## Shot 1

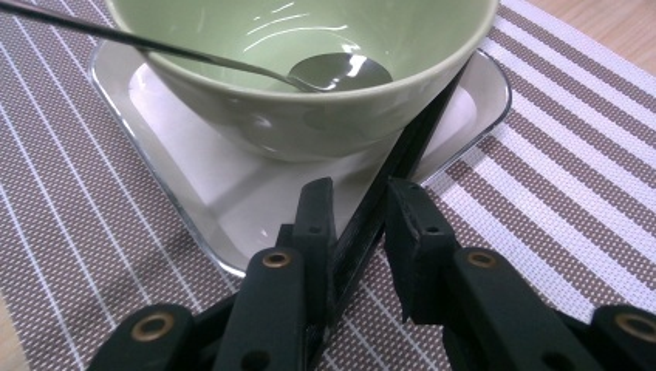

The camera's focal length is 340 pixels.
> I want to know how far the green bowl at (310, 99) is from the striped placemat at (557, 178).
131 mm
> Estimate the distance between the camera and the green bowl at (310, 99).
Estimated at 77 mm.
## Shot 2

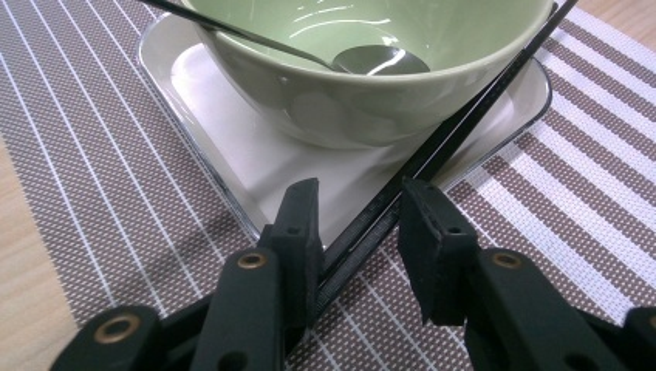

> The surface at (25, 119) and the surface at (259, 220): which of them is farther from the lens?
My answer is the surface at (25, 119).
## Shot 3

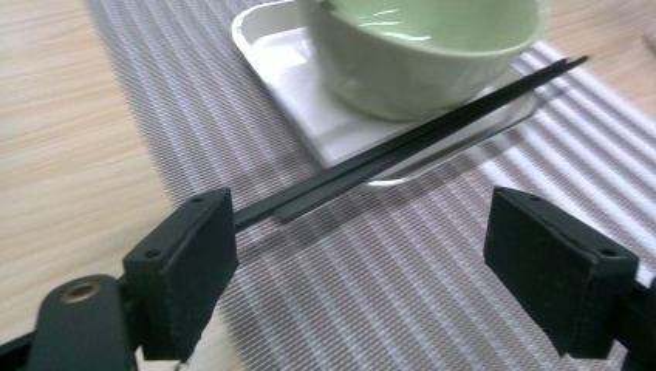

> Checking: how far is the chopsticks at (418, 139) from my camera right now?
I'd say 166 mm.
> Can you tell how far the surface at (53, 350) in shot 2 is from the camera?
It's roughly 111 mm from the lens.
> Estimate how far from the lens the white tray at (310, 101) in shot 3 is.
Maybe 198 mm.
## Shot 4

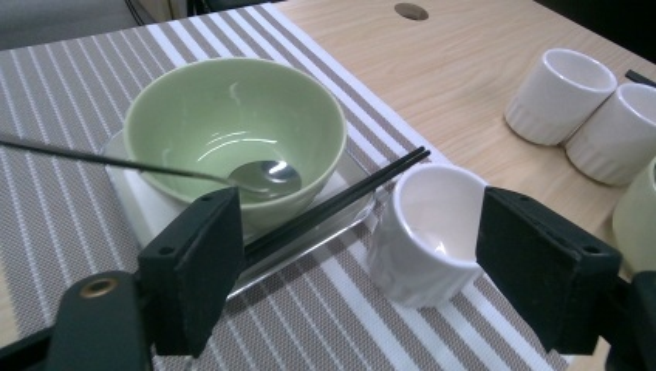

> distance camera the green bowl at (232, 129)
The camera is 244 mm from the green bowl at (232, 129).
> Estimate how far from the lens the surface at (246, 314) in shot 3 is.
Depth: 131 mm.
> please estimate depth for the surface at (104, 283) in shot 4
Roughly 63 mm.
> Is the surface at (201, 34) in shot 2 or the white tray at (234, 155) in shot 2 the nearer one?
It's the surface at (201, 34) in shot 2.
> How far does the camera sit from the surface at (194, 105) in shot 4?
Estimated at 220 mm.
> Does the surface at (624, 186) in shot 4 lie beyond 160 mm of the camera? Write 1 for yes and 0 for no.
1
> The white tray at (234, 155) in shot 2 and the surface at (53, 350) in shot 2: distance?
Looks like 92 mm.
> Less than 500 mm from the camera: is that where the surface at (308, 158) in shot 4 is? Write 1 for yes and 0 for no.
1
